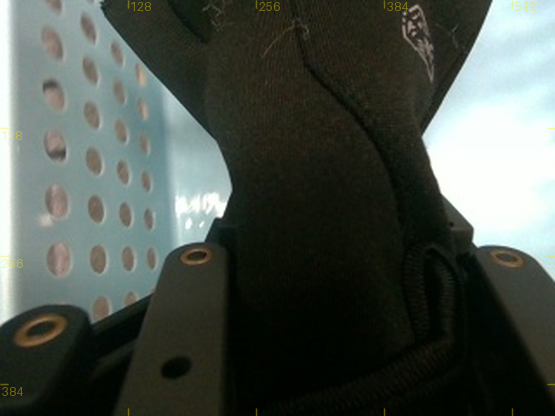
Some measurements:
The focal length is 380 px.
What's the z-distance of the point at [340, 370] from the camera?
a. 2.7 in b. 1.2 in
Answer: a. 2.7 in
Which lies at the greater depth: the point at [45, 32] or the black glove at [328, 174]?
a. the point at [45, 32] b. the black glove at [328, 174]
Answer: a. the point at [45, 32]
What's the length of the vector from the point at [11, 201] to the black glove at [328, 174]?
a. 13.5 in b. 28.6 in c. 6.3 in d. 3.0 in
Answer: d. 3.0 in
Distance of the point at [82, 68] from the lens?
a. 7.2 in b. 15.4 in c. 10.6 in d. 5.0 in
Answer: d. 5.0 in
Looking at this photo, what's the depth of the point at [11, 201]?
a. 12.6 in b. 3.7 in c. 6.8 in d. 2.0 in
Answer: b. 3.7 in
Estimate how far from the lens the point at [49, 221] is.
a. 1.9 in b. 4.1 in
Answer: b. 4.1 in
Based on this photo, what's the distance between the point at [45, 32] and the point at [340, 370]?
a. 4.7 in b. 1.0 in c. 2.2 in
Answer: a. 4.7 in
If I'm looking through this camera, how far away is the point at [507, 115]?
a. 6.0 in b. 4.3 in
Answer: a. 6.0 in
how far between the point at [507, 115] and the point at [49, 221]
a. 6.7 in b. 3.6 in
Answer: a. 6.7 in
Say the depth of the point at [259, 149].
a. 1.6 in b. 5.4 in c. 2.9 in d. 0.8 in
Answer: c. 2.9 in
